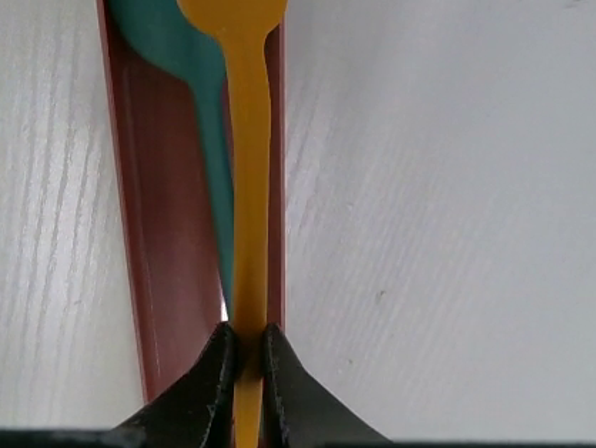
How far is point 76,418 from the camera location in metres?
0.194

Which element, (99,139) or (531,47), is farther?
(531,47)

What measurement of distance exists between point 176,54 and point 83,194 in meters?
0.053

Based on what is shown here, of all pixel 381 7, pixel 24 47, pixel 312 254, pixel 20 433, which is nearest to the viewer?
pixel 20 433

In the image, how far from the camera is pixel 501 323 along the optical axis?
226 mm

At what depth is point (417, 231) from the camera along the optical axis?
201mm

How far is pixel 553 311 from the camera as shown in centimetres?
23.0

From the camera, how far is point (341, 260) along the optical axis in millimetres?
198

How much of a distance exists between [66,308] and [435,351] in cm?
14.1

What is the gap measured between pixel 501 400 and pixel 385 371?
0.060m

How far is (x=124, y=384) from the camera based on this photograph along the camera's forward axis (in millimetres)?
194

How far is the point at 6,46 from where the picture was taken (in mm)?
149

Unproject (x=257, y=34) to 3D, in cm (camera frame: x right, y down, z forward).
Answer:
(-0.9, -3.9, 11.8)

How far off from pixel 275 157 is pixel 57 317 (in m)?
0.089

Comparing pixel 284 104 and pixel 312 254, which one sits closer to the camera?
pixel 284 104

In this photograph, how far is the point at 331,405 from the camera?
0.290 feet

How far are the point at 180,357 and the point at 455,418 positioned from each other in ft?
0.407

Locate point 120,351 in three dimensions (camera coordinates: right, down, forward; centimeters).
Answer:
(-6.2, 4.5, 18.9)

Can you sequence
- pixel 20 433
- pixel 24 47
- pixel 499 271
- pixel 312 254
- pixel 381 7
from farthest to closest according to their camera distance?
pixel 499 271
pixel 312 254
pixel 381 7
pixel 24 47
pixel 20 433

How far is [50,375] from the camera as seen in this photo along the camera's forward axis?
0.186 meters

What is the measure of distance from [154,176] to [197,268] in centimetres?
3.4

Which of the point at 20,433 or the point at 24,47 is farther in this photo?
the point at 24,47

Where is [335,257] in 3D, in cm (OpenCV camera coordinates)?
(1.3, 1.2, 19.7)
